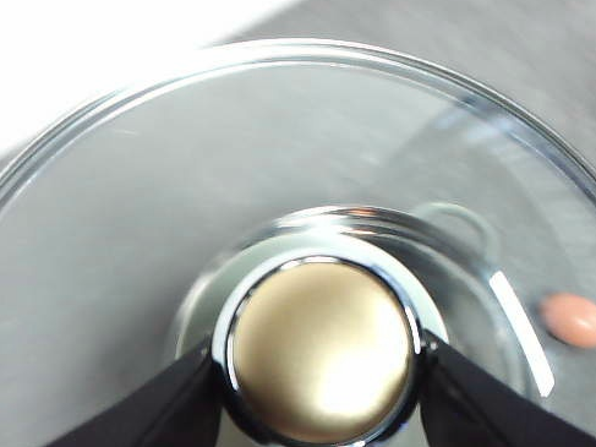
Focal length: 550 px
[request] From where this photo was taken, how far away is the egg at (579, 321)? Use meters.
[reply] Somewhere near 0.478m.
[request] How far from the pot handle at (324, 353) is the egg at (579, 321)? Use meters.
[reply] Close to 0.447m.
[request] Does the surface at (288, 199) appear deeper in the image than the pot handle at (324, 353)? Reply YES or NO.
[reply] YES.
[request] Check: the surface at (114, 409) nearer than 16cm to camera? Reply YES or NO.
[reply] YES.
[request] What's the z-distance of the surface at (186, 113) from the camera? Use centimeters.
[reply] It's 68.3cm away.
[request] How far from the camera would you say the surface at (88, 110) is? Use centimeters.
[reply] It's roughly 20.3cm from the lens.
